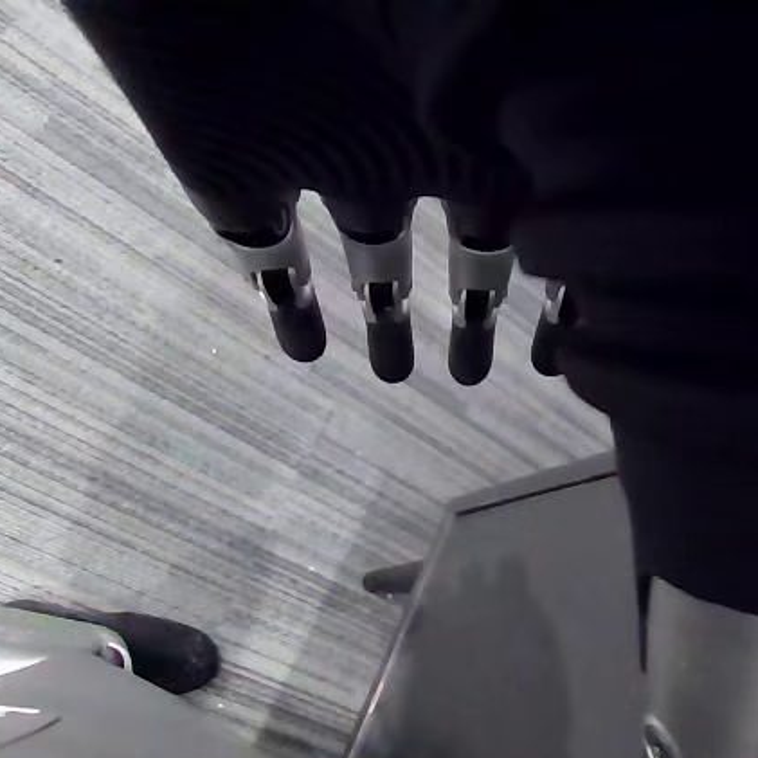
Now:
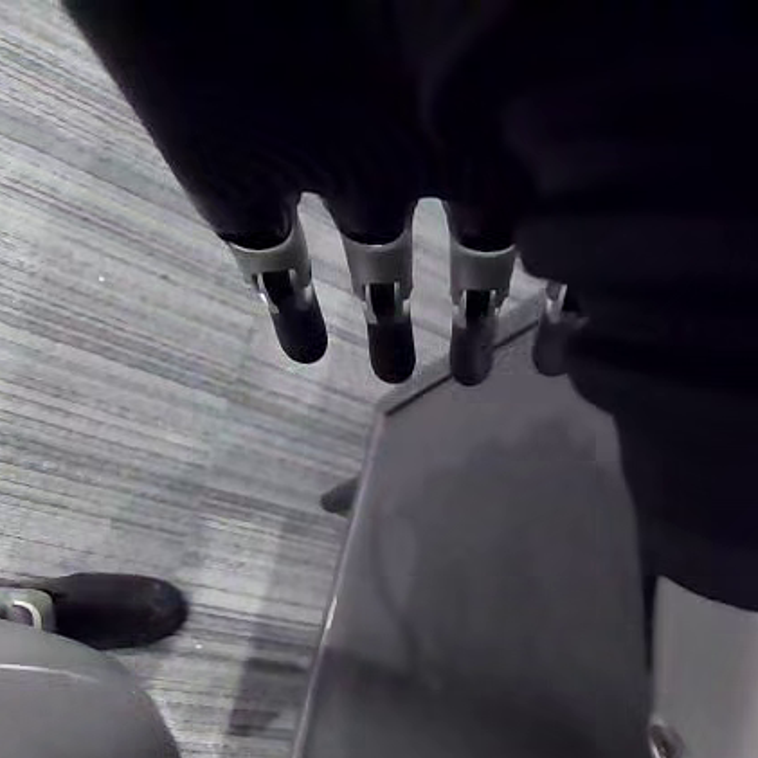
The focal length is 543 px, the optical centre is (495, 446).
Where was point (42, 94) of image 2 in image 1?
hidden
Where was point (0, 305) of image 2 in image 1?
[122, 359]
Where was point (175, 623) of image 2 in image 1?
[205, 678]
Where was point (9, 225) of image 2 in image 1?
[146, 294]
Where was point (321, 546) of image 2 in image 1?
[356, 625]
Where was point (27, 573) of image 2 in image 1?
[83, 604]
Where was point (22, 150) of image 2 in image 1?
[171, 234]
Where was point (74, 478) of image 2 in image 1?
[148, 521]
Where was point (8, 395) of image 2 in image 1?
[109, 437]
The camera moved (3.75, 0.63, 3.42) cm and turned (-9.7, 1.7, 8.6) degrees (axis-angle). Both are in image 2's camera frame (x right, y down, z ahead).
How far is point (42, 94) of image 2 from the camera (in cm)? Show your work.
In image 1: hidden, so can't triangulate
Depth by eye ≈ 52.8 cm
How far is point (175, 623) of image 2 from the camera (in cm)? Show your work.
In image 1: (205, 678)
Lens distortion: small
With the camera's turn undone = (205, 678) rotated by (9.7, -1.7, -8.6) degrees = (232, 618)
Disparity in x = 232 - 175 = 57 px
Pixels from centre = 232 - 495 = -263 px
Depth = (focal length · move right - pixels from centre · move ahead) / disparity = (543 · 3.75 - (-263) · 3.42) / 57 = (2036.25 - (-899.46)) / 57 = 2935.71 / 57 = 51.5 cm
